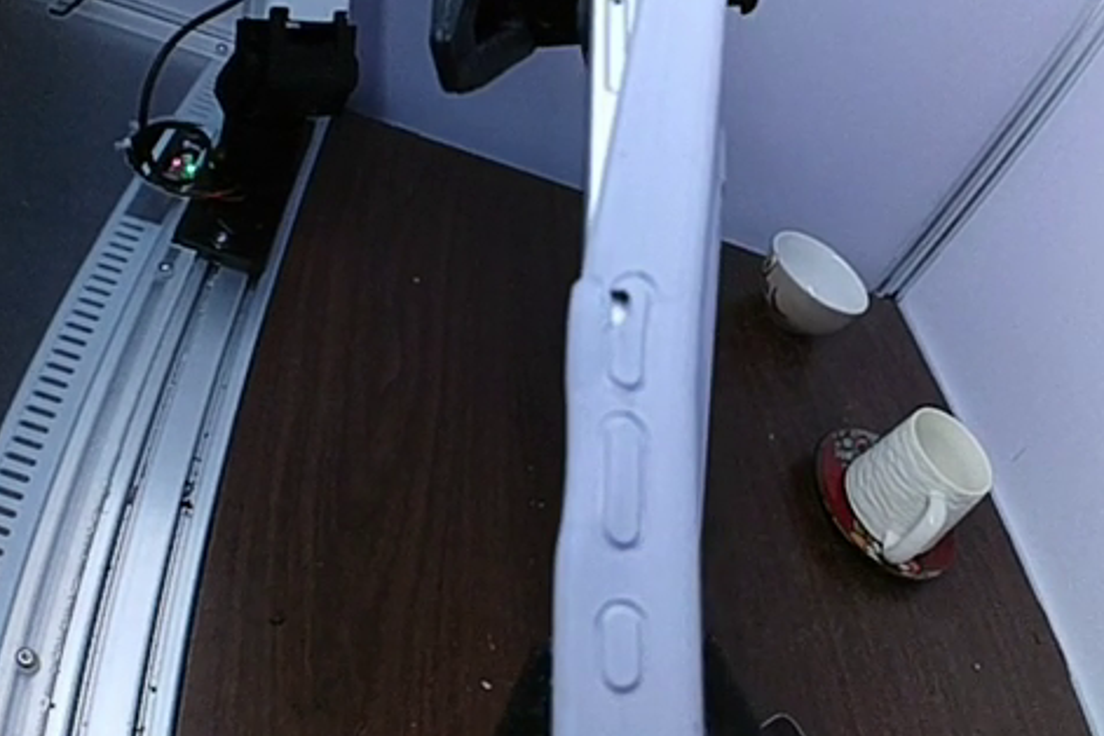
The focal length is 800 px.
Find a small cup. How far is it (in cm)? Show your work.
Pixel: (816, 294)
Edges: (771, 251), (846, 325)
Apparent size = √((846 − 771)² + (325 − 251)²) = 105 px
True size ≈ 10.3 cm
Distance = focal length × true size ÷ apparent size = 800 × 10.3 ÷ 105 = 78.5 cm
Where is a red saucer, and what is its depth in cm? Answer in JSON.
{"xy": [842, 446], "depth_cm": 66.1}
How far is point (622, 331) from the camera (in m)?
0.07
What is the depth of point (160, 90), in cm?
59.6
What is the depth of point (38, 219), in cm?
43.2
